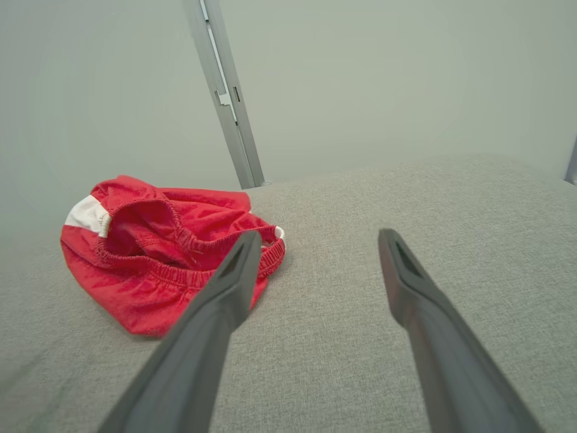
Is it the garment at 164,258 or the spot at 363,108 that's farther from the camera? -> The spot at 363,108 is more distant.
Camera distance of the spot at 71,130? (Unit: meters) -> 0.776 meters from the camera.
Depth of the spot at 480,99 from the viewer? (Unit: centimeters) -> I'd say 74.2 centimeters.
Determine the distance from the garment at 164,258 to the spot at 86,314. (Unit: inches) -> Roughly 4.0 inches.
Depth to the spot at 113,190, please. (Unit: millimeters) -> Depth: 311 millimeters.
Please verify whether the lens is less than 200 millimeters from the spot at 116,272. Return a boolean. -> false
